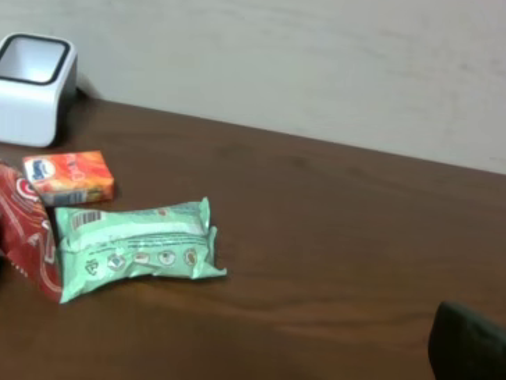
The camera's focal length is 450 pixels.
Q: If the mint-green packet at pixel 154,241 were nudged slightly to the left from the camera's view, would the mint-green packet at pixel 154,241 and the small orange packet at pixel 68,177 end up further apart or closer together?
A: closer together
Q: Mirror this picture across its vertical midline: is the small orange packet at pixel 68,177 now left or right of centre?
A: right
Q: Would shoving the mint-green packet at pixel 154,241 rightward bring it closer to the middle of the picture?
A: yes
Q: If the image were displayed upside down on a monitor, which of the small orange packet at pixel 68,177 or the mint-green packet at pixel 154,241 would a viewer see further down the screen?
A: the small orange packet
